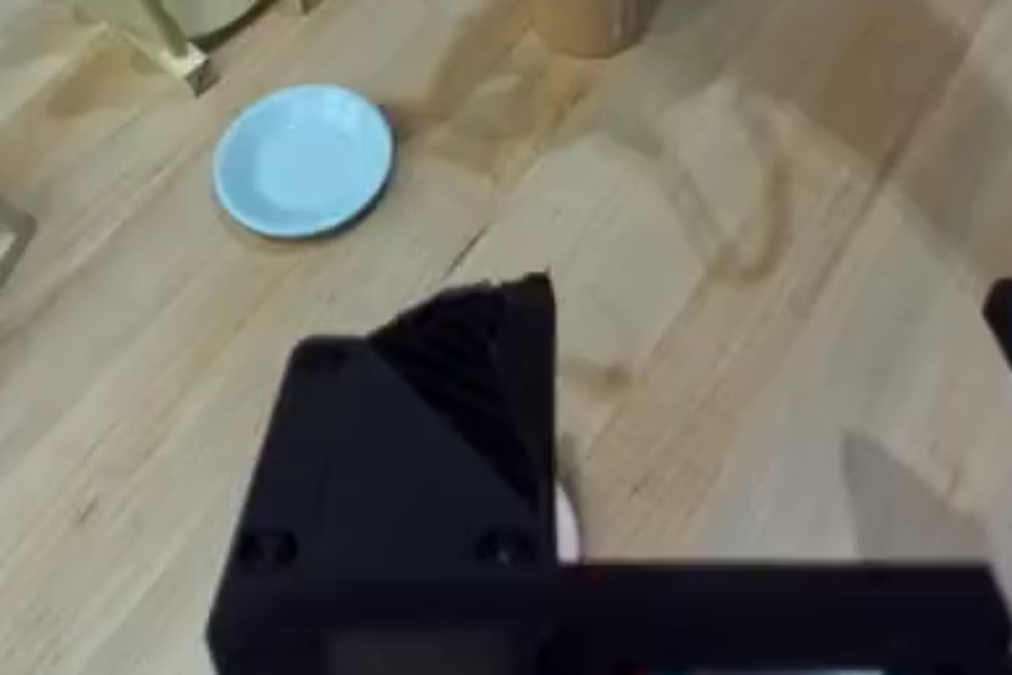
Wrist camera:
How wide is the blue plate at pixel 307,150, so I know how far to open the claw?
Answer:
7.8 centimetres
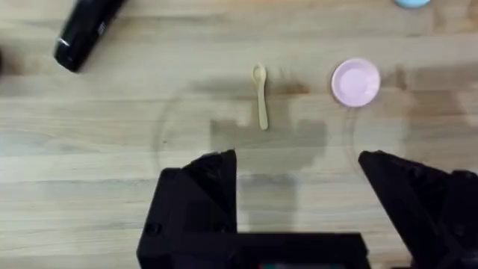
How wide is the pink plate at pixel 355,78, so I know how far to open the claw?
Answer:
8.0 centimetres
